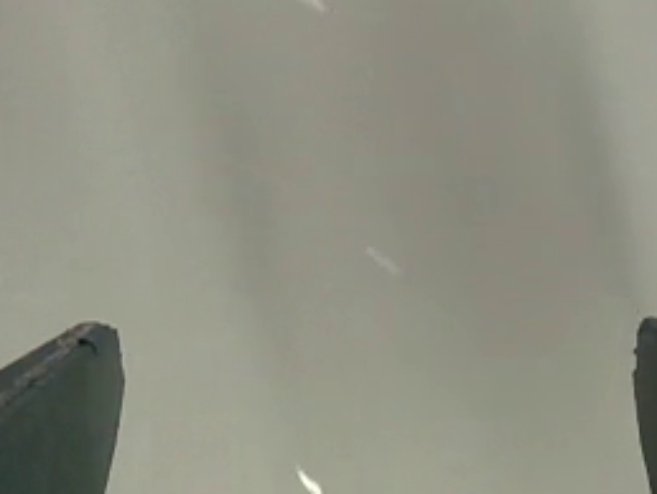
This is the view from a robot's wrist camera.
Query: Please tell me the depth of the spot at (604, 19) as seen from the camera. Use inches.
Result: 16.9 in.
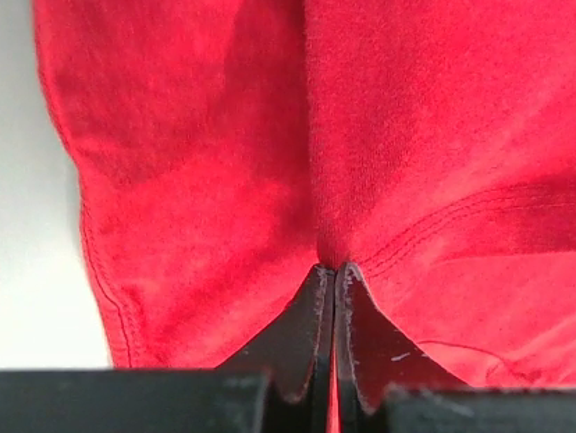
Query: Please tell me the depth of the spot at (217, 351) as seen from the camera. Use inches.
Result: 8.0 in.
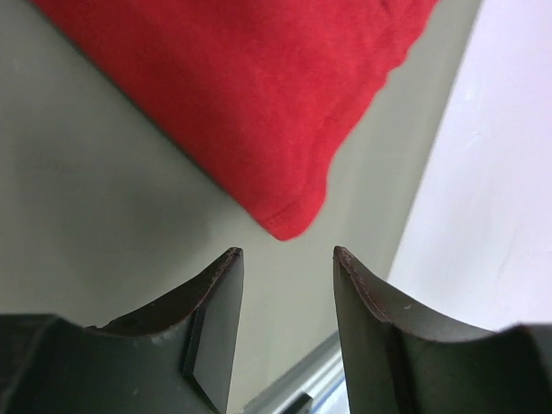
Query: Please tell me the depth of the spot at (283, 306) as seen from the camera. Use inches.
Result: 9.5 in.
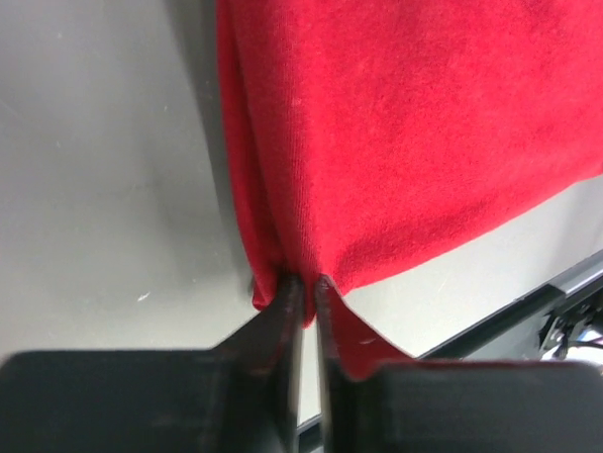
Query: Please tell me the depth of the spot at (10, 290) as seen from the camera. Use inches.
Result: 4.4 in.
